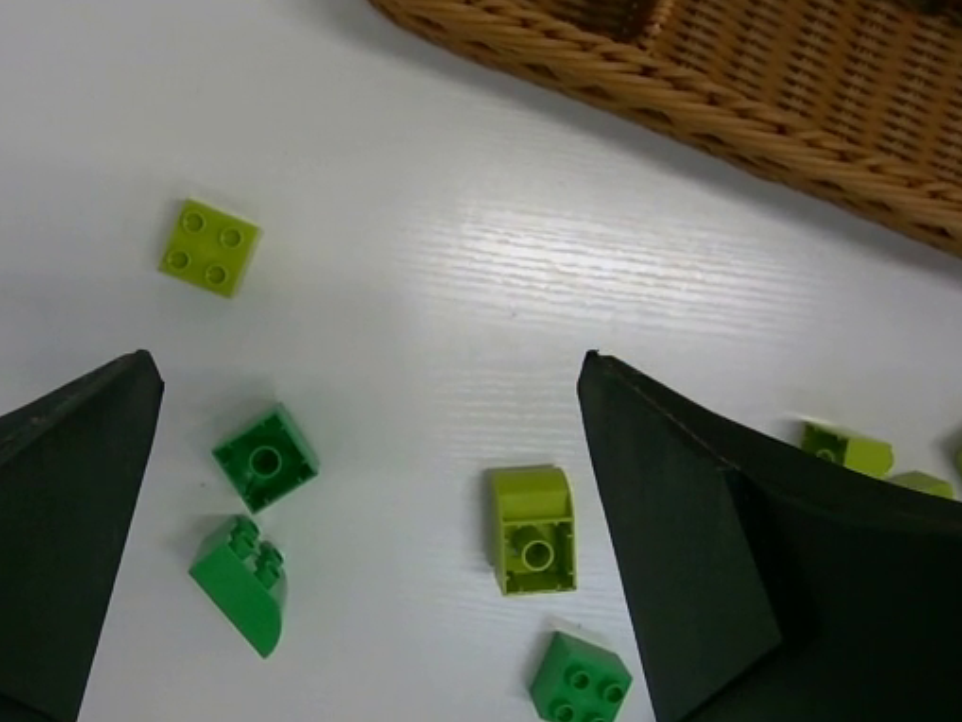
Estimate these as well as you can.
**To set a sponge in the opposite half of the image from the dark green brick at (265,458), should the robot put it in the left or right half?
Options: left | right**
right

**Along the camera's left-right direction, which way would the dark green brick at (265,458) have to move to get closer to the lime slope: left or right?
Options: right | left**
right

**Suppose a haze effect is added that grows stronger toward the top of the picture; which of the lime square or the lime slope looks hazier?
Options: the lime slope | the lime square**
the lime square

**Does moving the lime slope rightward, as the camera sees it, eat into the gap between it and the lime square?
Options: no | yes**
no

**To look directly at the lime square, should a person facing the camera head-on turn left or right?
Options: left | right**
right

